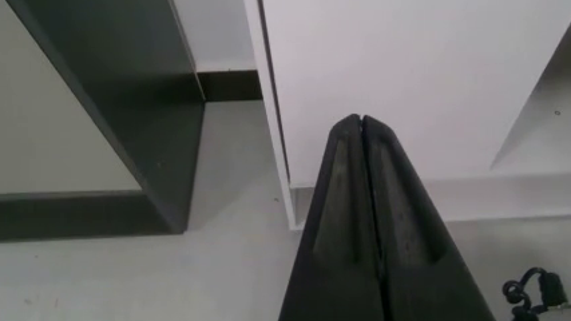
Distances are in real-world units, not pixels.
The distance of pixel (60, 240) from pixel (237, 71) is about 33.3cm.
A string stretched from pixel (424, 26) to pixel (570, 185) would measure 40.4cm.
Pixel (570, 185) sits 55.1cm from the camera.
